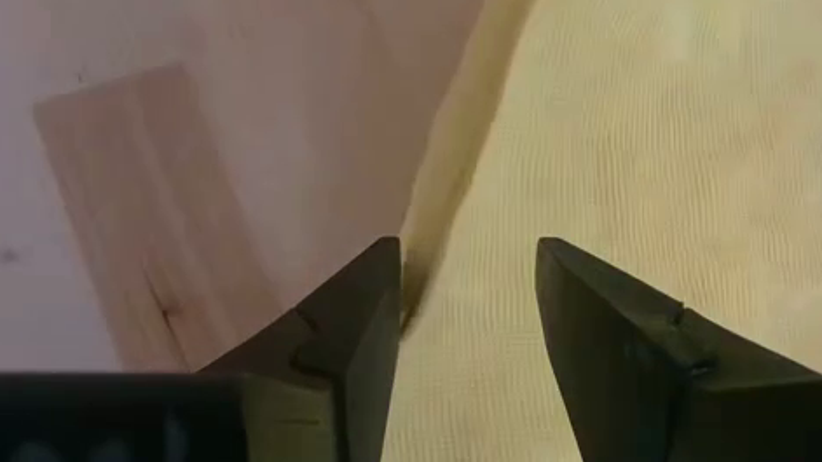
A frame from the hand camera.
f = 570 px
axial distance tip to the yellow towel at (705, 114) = 0.077 m
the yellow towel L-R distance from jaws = 0.081 m right
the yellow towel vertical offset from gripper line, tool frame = 0.007 m up
